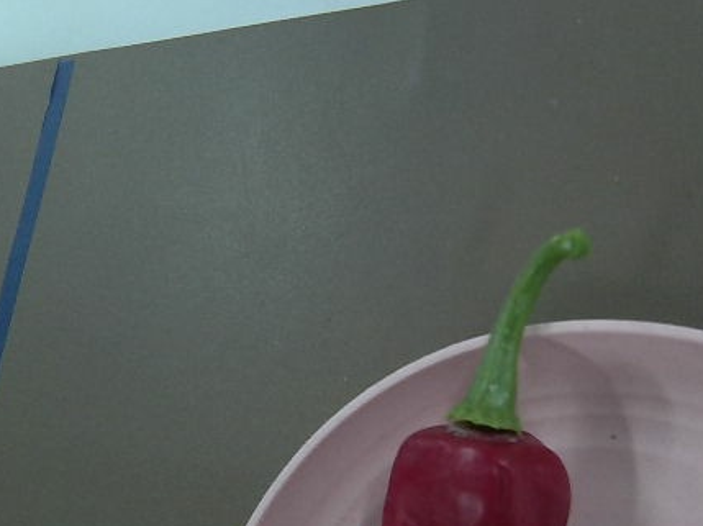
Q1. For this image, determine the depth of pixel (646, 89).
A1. Around 22.5 centimetres

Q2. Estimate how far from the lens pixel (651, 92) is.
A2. Around 22.4 centimetres

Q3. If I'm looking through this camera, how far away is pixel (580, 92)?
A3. Around 23.4 centimetres

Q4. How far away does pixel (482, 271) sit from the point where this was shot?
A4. Around 23.0 centimetres

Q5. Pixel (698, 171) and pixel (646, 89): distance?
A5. Around 3.1 centimetres

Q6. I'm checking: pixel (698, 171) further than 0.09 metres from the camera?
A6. Yes

